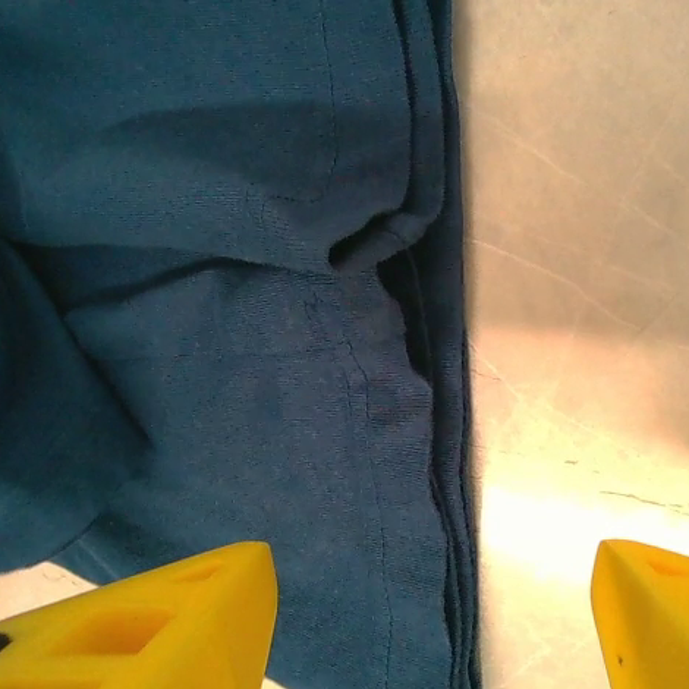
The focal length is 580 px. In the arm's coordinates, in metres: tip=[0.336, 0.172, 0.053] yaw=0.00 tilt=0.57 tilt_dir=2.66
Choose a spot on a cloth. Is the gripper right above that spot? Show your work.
Cloth: at (213, 355)
Spot straight below the gripper: (525, 474)
Gap right in the image: about -0.092 m
Gap up in the image: about 0.020 m
Image right, in the arm's axes = (cos(yaw), sin(yaw)) = (cos(0.00), sin(0.00)) = (1.000, 0.000)
Image up, in the arm's axes = (-sin(yaw), cos(yaw)) = (0.000, 1.000)
Move = gap right * image right + gap up * image up = -0.092 * (1.000, 0.000) + 0.020 * (0.000, 1.000) = (-0.092, 0.020) m
Goal = tip + move = (0.336, 0.172) + (-0.092, 0.020) = (0.244, 0.192) m
Length of the move = sqrt((-0.092)^2 + 0.020^2) = 0.094 m
Lined up (within 0.02 m)? 0.094 >= 0.02, so no
